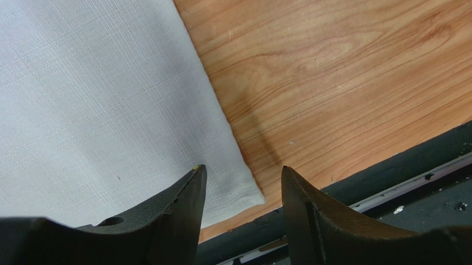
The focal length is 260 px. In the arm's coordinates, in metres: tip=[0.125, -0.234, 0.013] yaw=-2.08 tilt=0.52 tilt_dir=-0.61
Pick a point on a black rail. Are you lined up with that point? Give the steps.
Black rail: at (408, 167)
Spot straight below the gripper: (242, 167)
Error right in the image ≈ 0.115 m
Error up in the image ≈ -0.011 m
Image right, in the arm's axes = (cos(yaw), sin(yaw)) = (cos(-2.08), sin(-2.08)) = (-0.487, -0.873)
Image up, in the arm's axes = (-sin(yaw), cos(yaw)) = (0.873, -0.487)
Move = error right × image right + error up × image up = 0.115 × (-0.487, -0.873) + (-0.011) × (0.873, -0.487) = (-0.066, -0.095) m
Goal = tip + move = (0.125, -0.234) + (-0.066, -0.095) = (0.059, -0.329) m
Length of the move = √((-0.066)² + (-0.095)²) = 0.116 m
Lined up (within 0.02 m)? 0.116 ≥ 0.02, so no
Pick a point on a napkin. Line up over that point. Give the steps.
Napkin: at (85, 95)
Spot straight below the gripper: (242, 167)
Error right in the image ≈ -0.081 m
Error up in the image ≈ 0.043 m
Image right, in the arm's axes = (cos(yaw), sin(yaw)) = (cos(-2.08), sin(-2.08)) = (-0.487, -0.873)
Image up, in the arm's axes = (-sin(yaw), cos(yaw)) = (0.873, -0.487)
Move = error right × image right + error up × image up = -0.081 × (-0.487, -0.873) + 0.043 × (0.873, -0.487) = (0.077, 0.050) m
Goal = tip + move = (0.125, -0.234) + (0.077, 0.050) = (0.202, -0.184) m
Length of the move = √(0.077² + 0.050²) = 0.092 m
Already lined up (within 0.02 m)? 0.092 ≥ 0.02, so no
